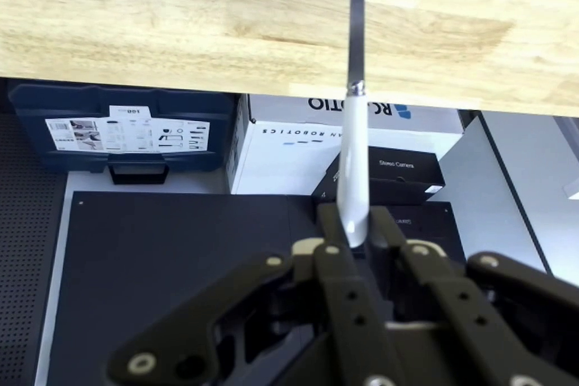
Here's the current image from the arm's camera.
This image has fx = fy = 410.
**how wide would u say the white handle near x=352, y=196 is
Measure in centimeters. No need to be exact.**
1 cm

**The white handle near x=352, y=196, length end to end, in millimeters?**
59 mm

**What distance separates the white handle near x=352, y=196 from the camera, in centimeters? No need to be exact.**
16 cm

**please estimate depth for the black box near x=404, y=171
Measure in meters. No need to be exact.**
0.79 m

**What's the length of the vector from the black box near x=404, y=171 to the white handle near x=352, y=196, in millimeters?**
662 mm

